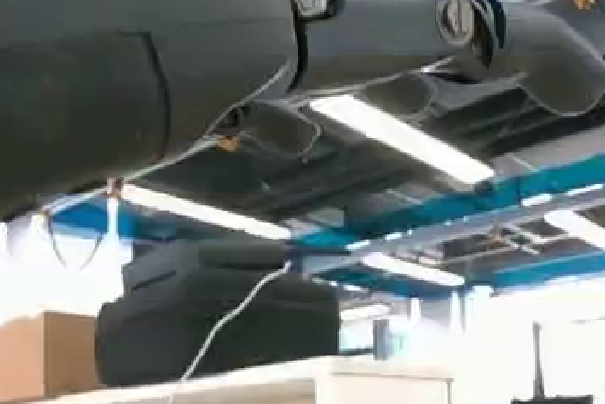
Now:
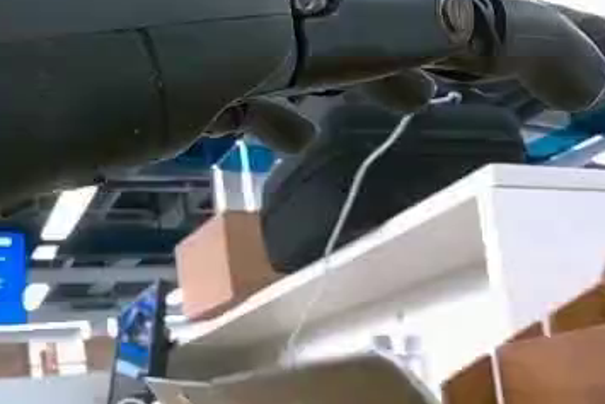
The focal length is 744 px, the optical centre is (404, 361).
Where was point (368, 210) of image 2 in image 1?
[213, 361]
